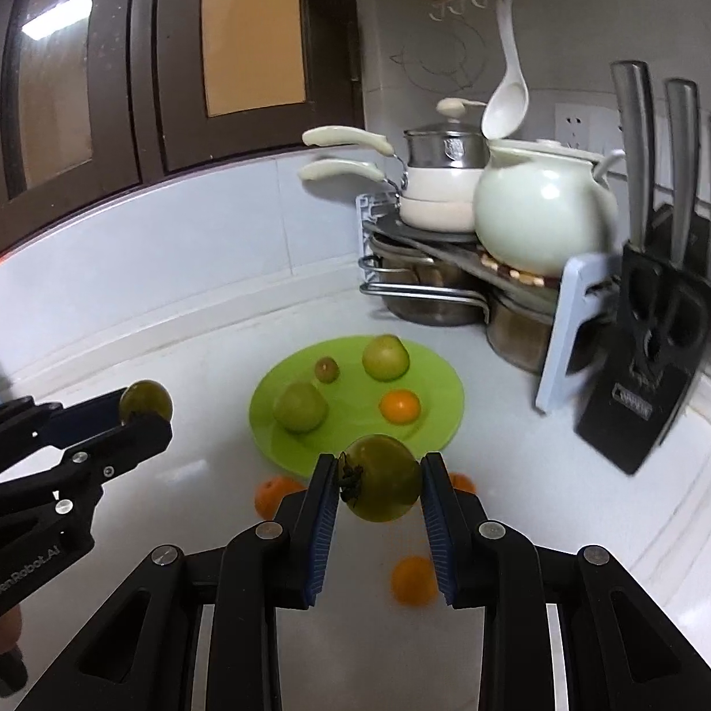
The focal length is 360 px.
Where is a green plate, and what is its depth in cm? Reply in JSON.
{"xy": [352, 399], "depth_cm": 37.8}
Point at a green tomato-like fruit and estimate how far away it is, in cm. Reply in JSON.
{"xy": [378, 474], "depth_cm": 10.4}
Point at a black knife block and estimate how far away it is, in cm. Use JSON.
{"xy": [631, 409], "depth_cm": 25.3}
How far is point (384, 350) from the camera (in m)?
0.377
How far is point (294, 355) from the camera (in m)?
0.427
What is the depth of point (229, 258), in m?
0.507
